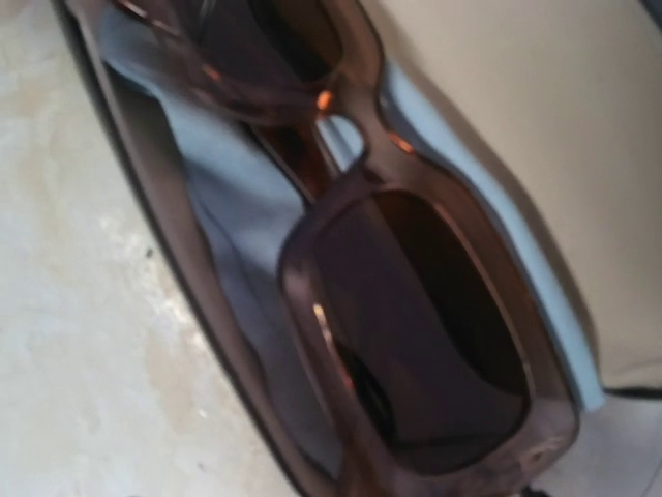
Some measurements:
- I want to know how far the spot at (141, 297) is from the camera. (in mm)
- 141 mm
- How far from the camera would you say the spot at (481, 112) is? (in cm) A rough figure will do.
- 12 cm
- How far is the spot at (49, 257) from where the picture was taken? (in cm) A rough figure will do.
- 15 cm
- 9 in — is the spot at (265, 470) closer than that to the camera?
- yes
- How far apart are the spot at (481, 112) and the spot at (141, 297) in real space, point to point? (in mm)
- 101 mm
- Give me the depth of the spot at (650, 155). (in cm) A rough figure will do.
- 11 cm
